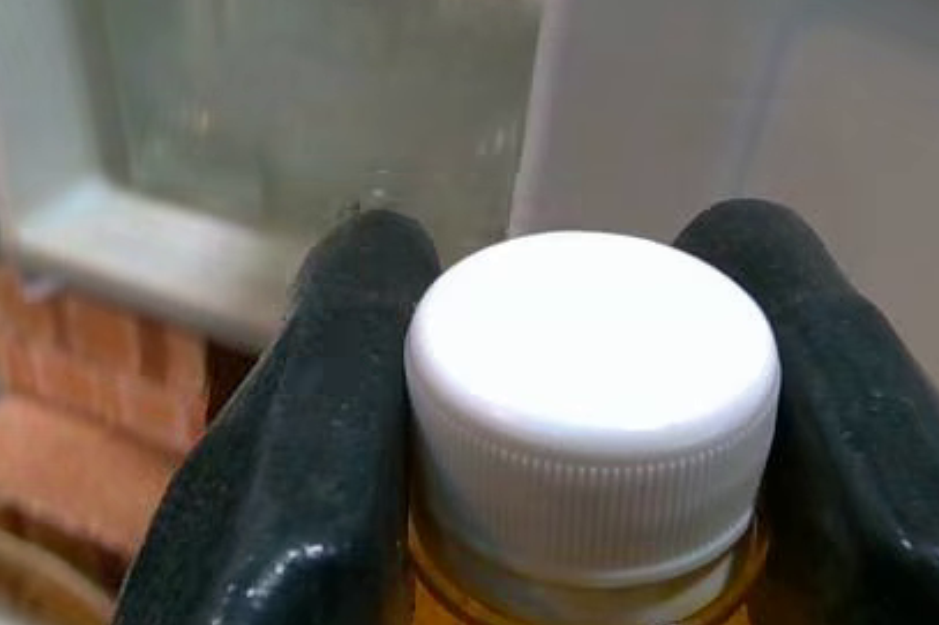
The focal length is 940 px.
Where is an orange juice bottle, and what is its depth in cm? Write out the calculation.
Position in the image: (591, 372)
Opposite edges: (414, 498), (755, 498)
Size in pixels = 755 − 414 = 341 px
True size ≈ 2.4 cm
Distance = focal length × true size / size in pixels = 940 × 2.4 / 341 = 6.6 cm
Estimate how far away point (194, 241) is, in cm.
66.5
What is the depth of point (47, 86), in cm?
63.0
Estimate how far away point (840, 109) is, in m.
0.266
